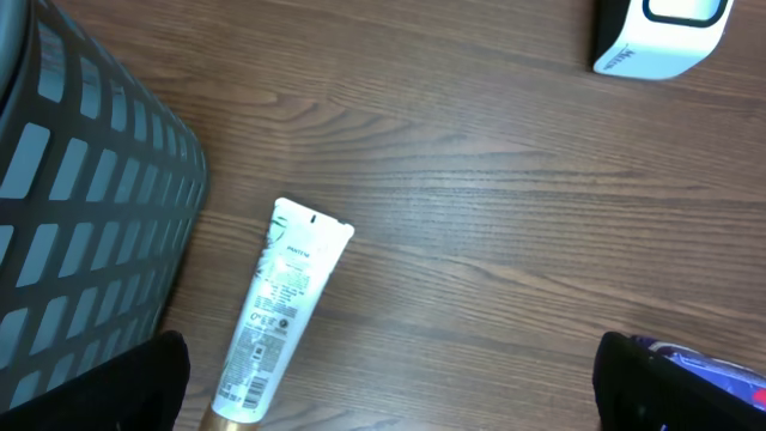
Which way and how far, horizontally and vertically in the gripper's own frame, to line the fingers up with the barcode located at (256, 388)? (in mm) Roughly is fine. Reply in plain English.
You'd move 107 mm left and 201 mm down.

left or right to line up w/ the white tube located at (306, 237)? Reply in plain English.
It's left for the white tube.

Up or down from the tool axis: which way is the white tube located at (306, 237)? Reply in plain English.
It's down in the gripper's frame.

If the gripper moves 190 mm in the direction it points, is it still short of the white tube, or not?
Yes

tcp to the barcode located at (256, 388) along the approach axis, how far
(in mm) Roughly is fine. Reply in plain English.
I'd say 157 mm.

